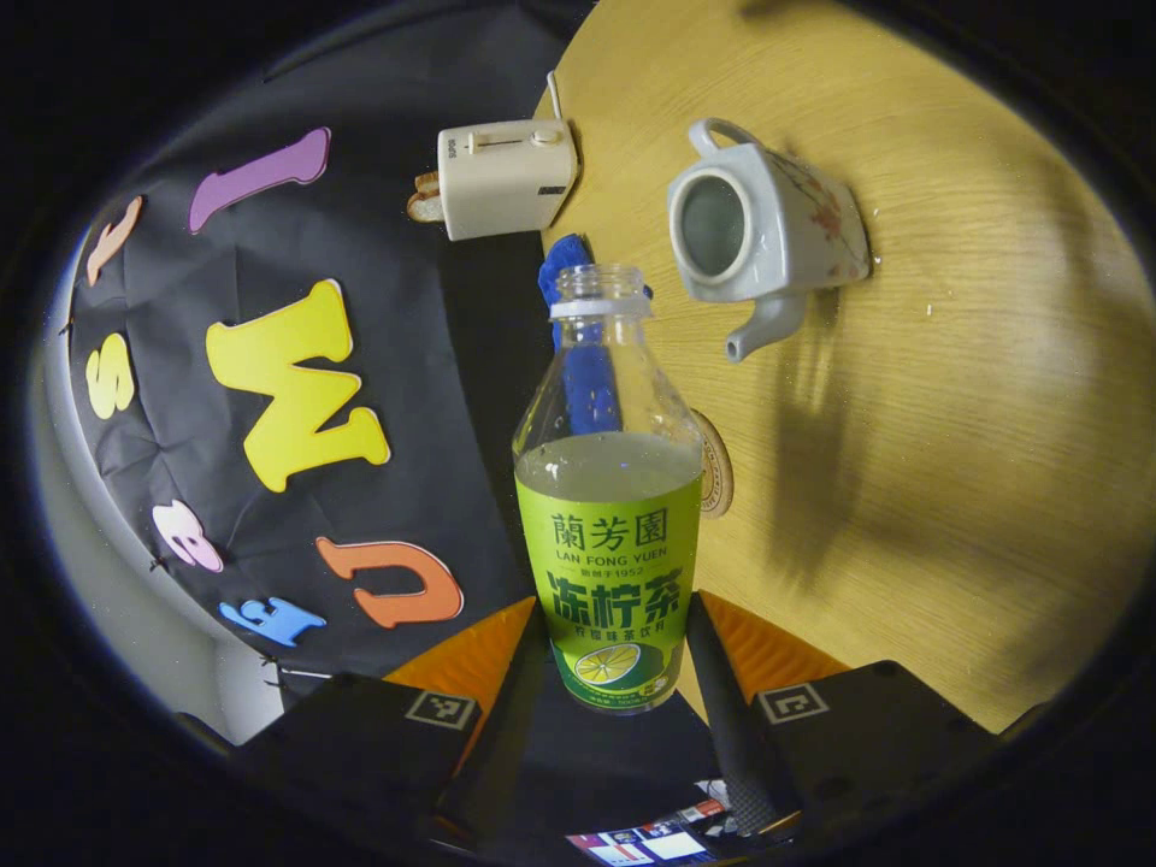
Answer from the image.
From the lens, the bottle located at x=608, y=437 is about 9.4 centimeters away.
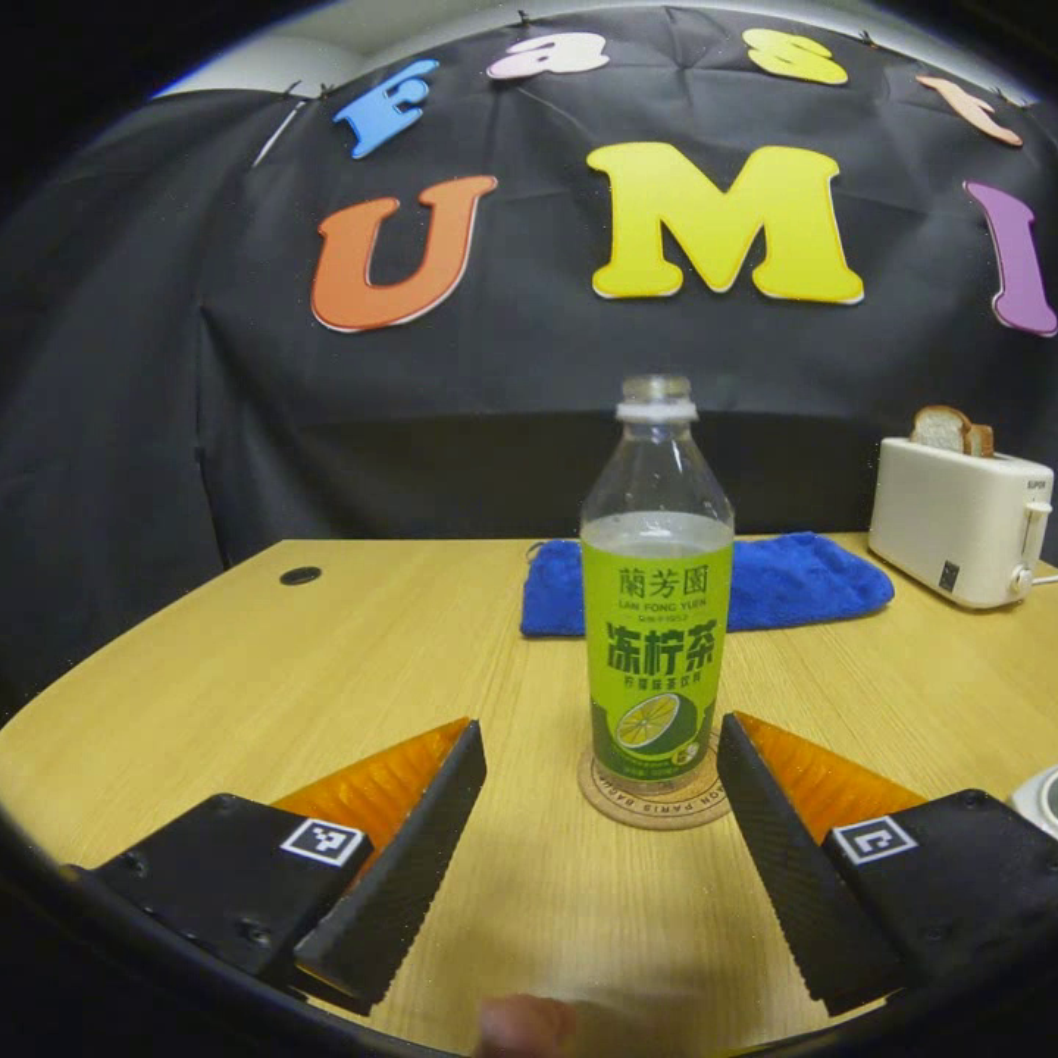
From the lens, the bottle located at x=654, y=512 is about 15.5 centimeters away.
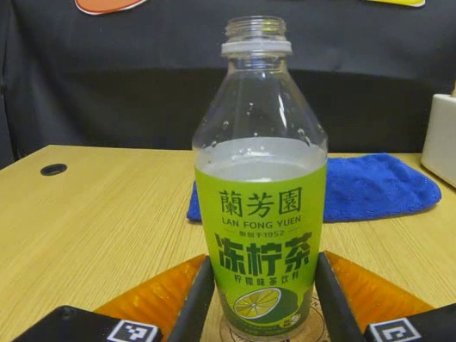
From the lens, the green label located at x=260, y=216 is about 9.4 centimeters away.
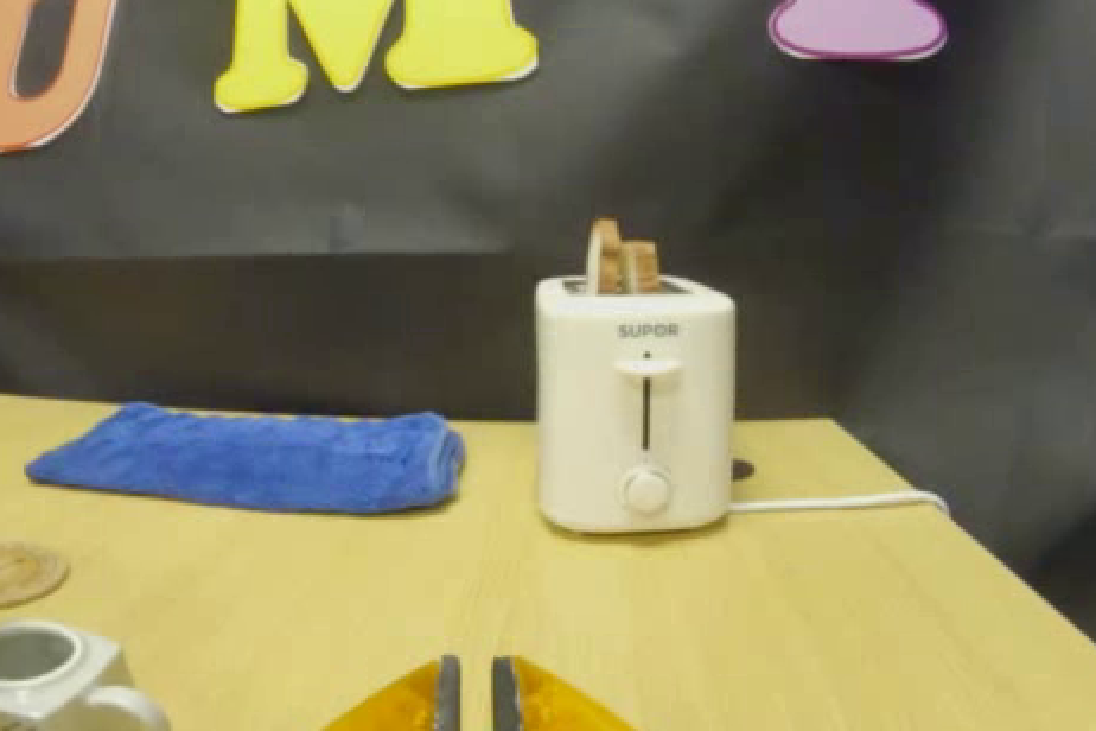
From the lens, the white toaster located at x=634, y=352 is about 43.8 centimeters away.
